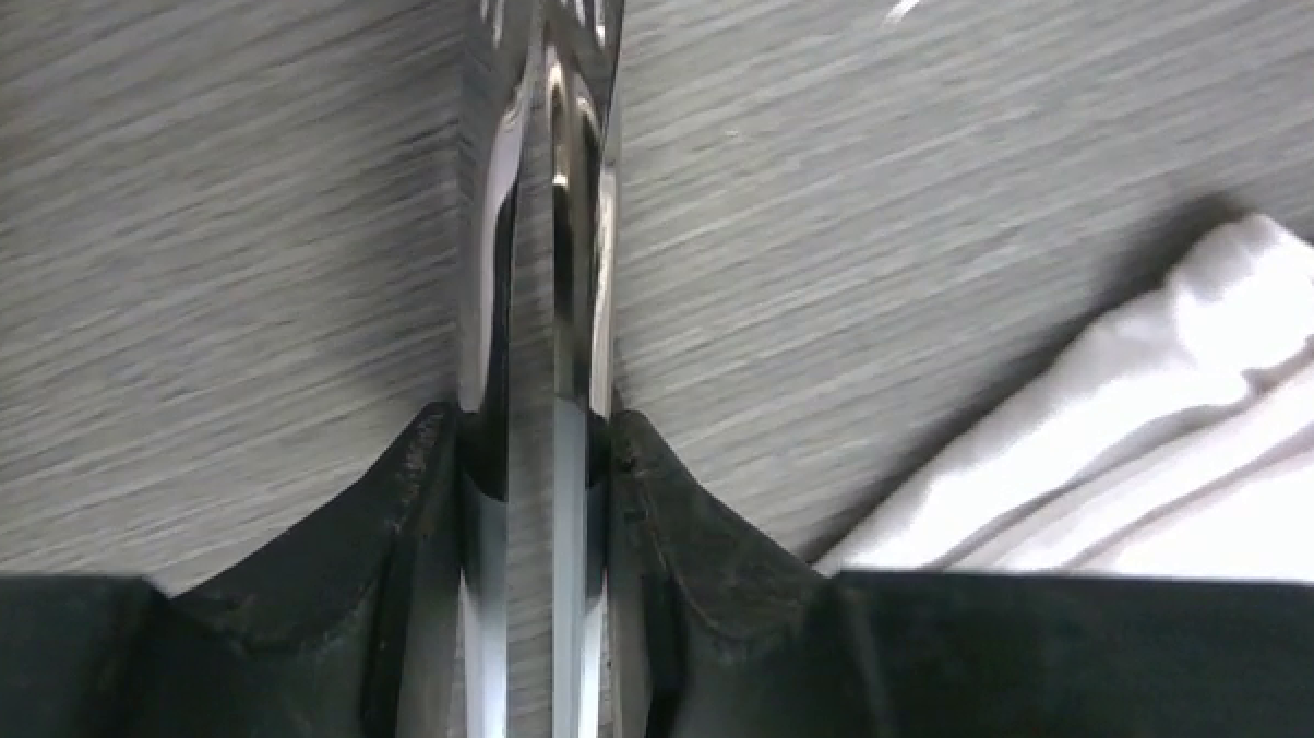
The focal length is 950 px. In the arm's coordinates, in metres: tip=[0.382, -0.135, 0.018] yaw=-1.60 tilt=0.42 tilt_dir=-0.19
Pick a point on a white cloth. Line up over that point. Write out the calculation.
White cloth: pixel (1297, 487)
Where the gripper would land: (527, 426)
Error right in the picture ≈ 0.114 m
Error up in the picture ≈ -0.003 m
Picture right, in the arm's axes = (cos(yaw), sin(yaw)) = (cos(-1.60), sin(-1.60)) = (-0.029, -1.000)
Picture up, in the arm's axes = (-sin(yaw), cos(yaw)) = (1.000, -0.029)
Move = error right × picture right + error up × picture up = 0.114 × (-0.029, -1.000) + (-0.003) × (1.000, -0.029) = (-0.006, -0.114) m
Target = tip + move = (0.382, -0.135) + (-0.006, -0.114) = (0.376, -0.249) m
Distance to move = √((-0.006)² + (-0.114)²) = 0.114 m
Lined up to begin with (within 0.02 m)? 0.114 ≥ 0.02, so no
